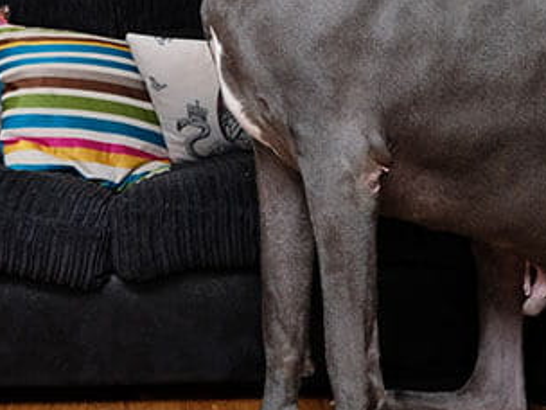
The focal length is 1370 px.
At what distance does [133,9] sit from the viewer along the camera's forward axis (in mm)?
3178

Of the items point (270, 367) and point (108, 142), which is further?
point (108, 142)

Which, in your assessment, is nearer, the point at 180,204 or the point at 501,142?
the point at 501,142

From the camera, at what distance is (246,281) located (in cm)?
257

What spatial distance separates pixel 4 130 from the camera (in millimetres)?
2833

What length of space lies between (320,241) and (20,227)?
761mm

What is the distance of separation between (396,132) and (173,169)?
85 cm

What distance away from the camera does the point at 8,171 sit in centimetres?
263

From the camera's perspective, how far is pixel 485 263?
2.34 m

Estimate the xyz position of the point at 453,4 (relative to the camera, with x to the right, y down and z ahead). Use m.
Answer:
(0.26, -0.29, 1.93)

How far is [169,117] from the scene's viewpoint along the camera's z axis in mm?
2829

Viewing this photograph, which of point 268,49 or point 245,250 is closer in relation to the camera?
point 268,49

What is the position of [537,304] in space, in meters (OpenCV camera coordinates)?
(0.44, 0.17, 2.27)

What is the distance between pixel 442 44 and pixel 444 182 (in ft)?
0.74

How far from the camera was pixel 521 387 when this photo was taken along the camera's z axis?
2410mm

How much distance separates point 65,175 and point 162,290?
12.5 inches

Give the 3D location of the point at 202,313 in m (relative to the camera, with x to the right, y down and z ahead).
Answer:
(-0.13, 0.20, 2.57)

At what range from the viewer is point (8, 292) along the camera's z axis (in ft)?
8.37

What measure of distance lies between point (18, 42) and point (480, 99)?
4.31 feet

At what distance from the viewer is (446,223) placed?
6.89 ft

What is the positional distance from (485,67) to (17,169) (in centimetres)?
111
